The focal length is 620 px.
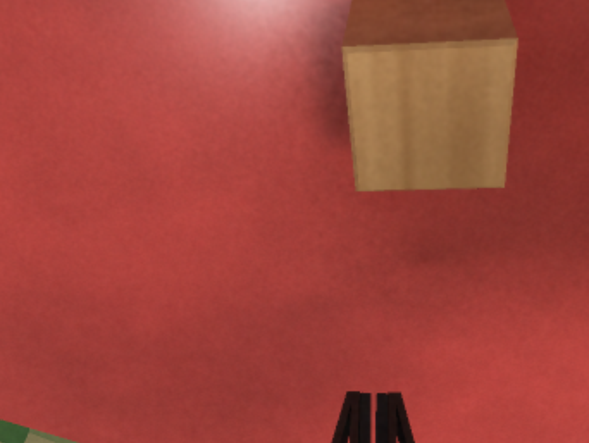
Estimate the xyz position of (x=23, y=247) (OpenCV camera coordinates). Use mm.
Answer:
(-68, 7, 165)

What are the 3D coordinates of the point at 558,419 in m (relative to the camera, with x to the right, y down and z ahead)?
(0.082, 0.061, 0.178)

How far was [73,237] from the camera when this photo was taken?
16.0cm

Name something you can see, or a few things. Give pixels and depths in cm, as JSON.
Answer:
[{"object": "block", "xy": [429, 88], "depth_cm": 9.5}]

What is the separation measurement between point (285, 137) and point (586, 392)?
0.380ft

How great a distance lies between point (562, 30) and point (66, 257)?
12.8 centimetres

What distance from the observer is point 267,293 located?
0.163m

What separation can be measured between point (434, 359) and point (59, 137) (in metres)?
0.110

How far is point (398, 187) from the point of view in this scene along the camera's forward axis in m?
0.106

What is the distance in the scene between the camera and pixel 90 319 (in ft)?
0.586

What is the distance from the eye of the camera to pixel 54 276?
6.70 inches

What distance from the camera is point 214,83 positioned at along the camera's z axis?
129 millimetres

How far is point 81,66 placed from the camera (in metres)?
0.132

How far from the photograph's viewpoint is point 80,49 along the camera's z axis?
13.0 centimetres
